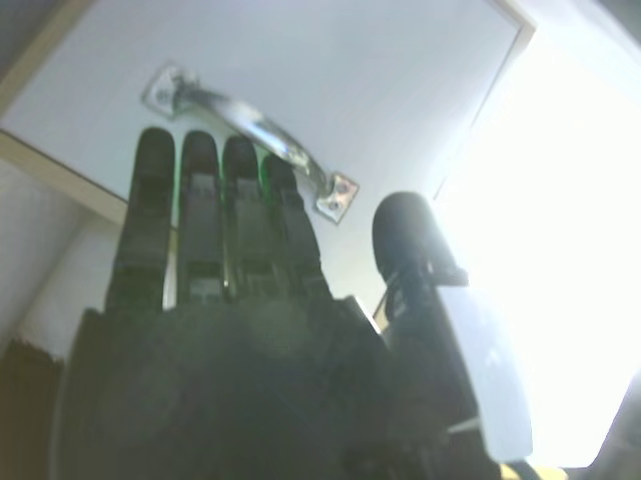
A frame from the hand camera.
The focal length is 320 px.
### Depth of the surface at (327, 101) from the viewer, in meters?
Approximately 0.220 m.

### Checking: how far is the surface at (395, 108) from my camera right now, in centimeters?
I'd say 23.3 cm.

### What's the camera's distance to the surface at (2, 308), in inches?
That's 12.1 in.

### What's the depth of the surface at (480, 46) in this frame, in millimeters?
It's roughly 245 mm from the lens.

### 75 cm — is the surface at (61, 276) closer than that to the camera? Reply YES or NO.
YES

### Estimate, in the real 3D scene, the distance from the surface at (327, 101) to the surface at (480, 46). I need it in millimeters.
Estimated: 138 mm.

